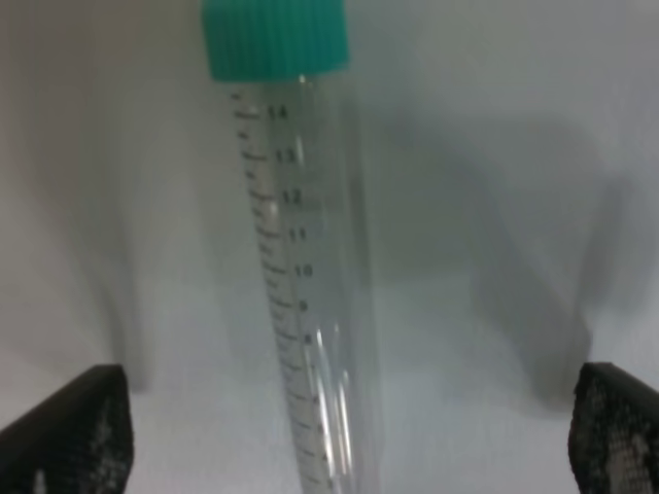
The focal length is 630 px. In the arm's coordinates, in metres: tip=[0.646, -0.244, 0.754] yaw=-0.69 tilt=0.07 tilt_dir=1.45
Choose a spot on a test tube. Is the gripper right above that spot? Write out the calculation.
Test tube: at (310, 310)
Spot straight below the gripper: (344, 384)
Error right in the image ~ -0.007 m
Error up in the image ~ 0.018 m
Image right, in the arm's axes = (cos(yaw), sin(yaw)) = (cos(-0.69), sin(-0.69)) = (0.771, -0.637)
Image up, in the arm's axes = (-sin(yaw), cos(yaw)) = (0.637, 0.771)
Move = error right * image right + error up * image up = -0.007 * (0.771, -0.637) + 0.018 * (0.637, 0.771) = (0.006, 0.018) m
Target = tip + move = (0.646, -0.244) + (0.006, 0.018) = (0.652, -0.226) m
Distance to move = sqrt(0.006**2 + 0.018**2) = 0.019 m
Lined up (within 0.02 m)? 0.019 < 0.02, so yes
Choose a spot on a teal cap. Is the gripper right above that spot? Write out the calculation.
Teal cap: at (275, 38)
Spot straight below the gripper: (344, 384)
Error right in the image ~ -0.012 m
Error up in the image ~ 0.067 m
Image right, in the arm's axes = (cos(yaw), sin(yaw)) = (cos(-0.69), sin(-0.69)) = (0.771, -0.637)
Image up, in the arm's axes = (-sin(yaw), cos(yaw)) = (0.637, 0.771)
Move = error right * image right + error up * image up = -0.012 * (0.771, -0.637) + 0.067 * (0.637, 0.771) = (0.033, 0.059) m
Target = tip + move = (0.646, -0.244) + (0.033, 0.059) = (0.679, -0.185) m
Distance to move = sqrt(0.033**2 + 0.059**2) = 0.068 m
Lined up (within 0.02 m)? 0.068 >= 0.02, so no
